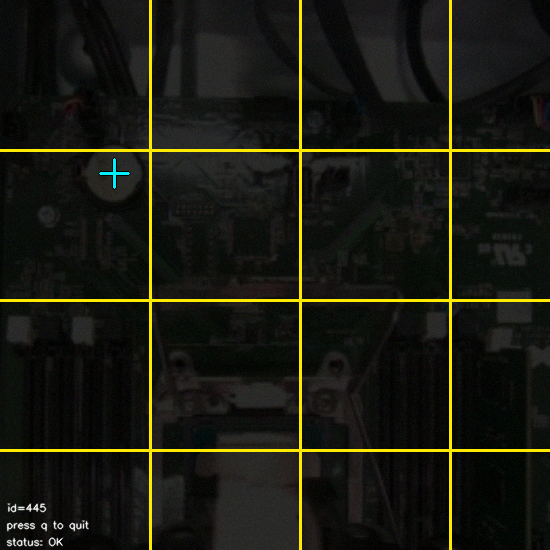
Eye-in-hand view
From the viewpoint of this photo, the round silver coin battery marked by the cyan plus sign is 17.2 cm away.
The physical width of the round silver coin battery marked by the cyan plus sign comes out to 2.4 cm.
